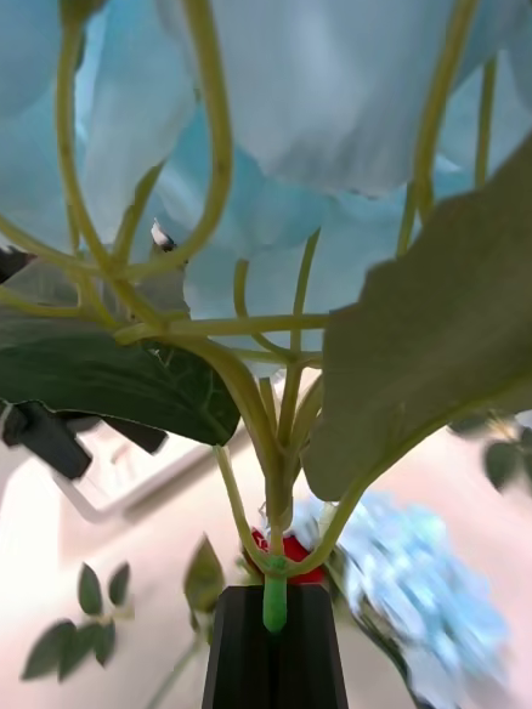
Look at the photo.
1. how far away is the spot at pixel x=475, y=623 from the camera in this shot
28.9 cm
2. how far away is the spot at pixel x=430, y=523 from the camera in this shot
33.9 cm
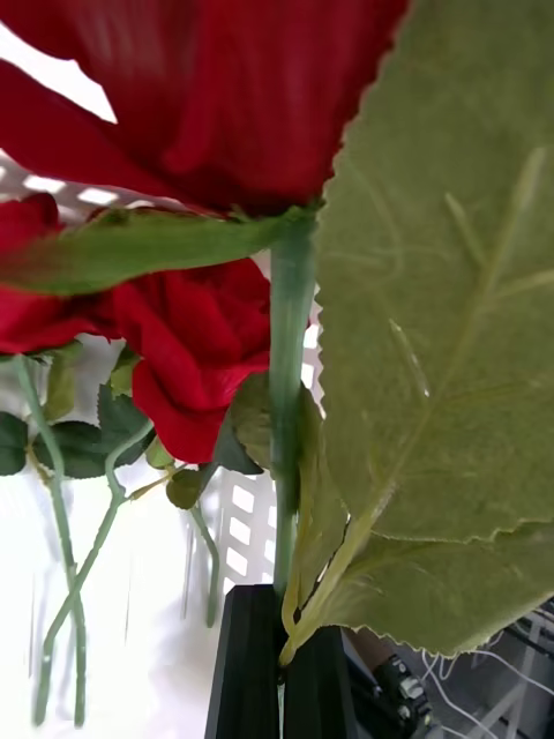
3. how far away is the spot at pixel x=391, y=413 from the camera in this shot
6.6 cm
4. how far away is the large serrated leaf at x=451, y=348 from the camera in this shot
5.9 cm
